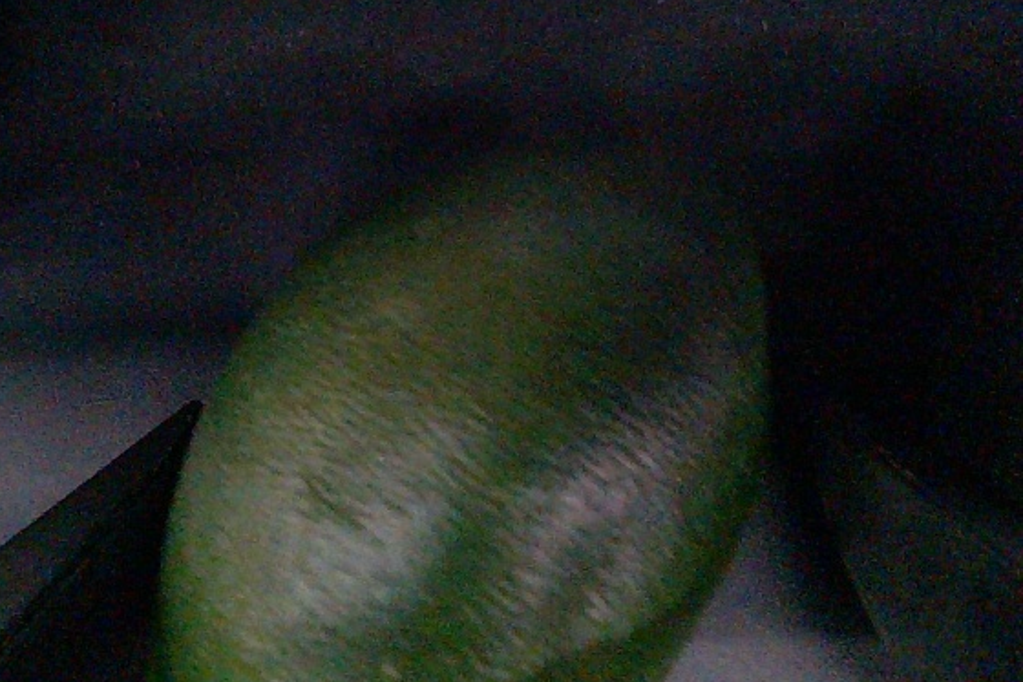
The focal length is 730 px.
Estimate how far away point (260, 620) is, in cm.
6.5
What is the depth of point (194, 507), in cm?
7.4
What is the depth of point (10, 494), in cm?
11.1
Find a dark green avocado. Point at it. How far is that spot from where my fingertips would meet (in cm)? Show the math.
Where the fingertips would meet: at (496, 421), depth ≈ 10.0 cm
Dark green avocado: at (475, 450), depth ≈ 6.3 cm
Ahead = object depth − fingertip depth = 6.3 − 10.0 = -3.7 cm
Right of the fingertips ≈ -0.5 cm
Down from the fingertips ≈ -0.6 cm
Total distance = √(ahead² + right² + down²) = √((-3.7)² + (-0.5)² + (-0.6)²) = 3.8 cm
